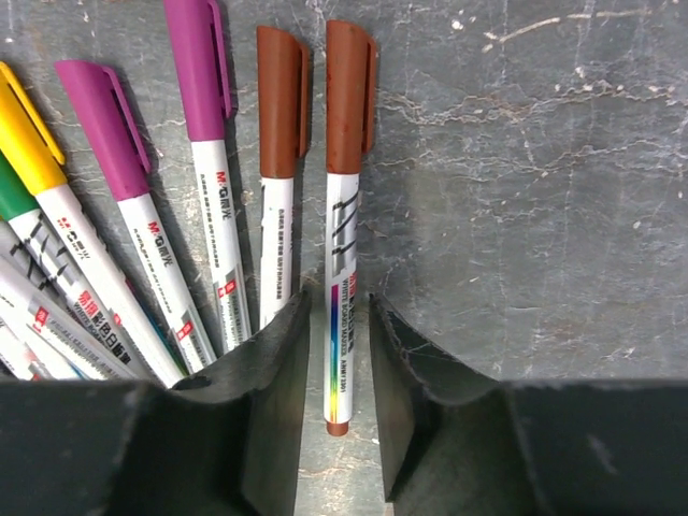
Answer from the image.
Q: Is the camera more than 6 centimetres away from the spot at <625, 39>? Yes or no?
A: Yes.
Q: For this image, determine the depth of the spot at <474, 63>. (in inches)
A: 4.9 inches.
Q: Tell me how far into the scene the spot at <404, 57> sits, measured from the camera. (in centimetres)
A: 12.5 centimetres.
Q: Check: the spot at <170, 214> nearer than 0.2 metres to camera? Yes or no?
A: Yes.
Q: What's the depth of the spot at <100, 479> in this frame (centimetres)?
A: 3.0 centimetres.
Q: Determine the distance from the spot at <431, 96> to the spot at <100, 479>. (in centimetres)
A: 12.7 centimetres.
